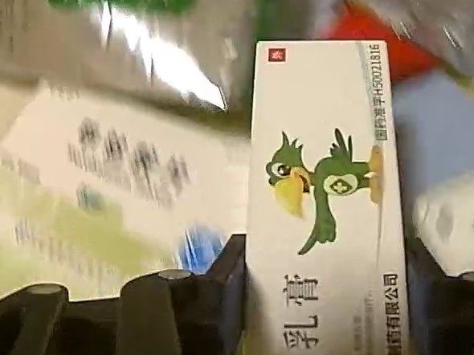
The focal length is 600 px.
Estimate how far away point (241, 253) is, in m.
0.135
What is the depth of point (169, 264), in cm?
18.3
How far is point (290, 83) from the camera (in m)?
0.157
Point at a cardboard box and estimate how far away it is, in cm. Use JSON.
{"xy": [324, 342], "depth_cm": 12.4}
